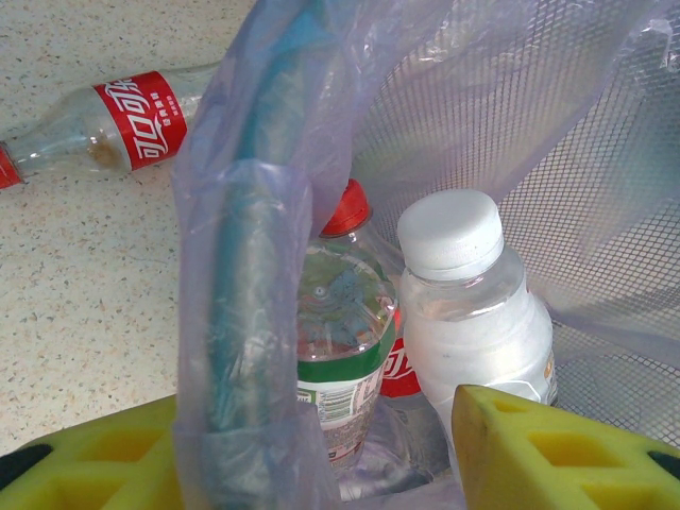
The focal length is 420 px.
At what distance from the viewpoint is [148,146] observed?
0.290 m

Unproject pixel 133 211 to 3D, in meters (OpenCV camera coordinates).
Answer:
(-0.159, -0.033, 0.317)

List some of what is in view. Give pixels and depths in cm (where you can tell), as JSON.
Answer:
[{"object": "green band", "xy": [342, 368]}, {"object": "white-capped bottle", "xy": [468, 308], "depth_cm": 16.1}]

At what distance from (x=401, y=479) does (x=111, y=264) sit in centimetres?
25.9

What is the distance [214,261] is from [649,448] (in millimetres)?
71

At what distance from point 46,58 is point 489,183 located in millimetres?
353

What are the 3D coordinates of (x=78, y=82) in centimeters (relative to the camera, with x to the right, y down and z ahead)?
(-21.2, -13.9, 33.1)

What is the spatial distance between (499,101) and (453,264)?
0.071 metres

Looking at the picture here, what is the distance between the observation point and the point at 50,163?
0.899 ft

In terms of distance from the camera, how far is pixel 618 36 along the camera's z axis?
14.2 centimetres

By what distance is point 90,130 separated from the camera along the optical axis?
27.1 centimetres

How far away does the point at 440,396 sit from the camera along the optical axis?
0.184 meters

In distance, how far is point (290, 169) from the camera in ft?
0.214

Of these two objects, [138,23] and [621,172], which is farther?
[138,23]

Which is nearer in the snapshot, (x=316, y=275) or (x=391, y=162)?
(x=316, y=275)

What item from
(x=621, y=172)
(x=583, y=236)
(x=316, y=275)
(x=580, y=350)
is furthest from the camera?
(x=580, y=350)

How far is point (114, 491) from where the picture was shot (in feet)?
0.182

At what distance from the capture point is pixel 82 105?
0.269 metres
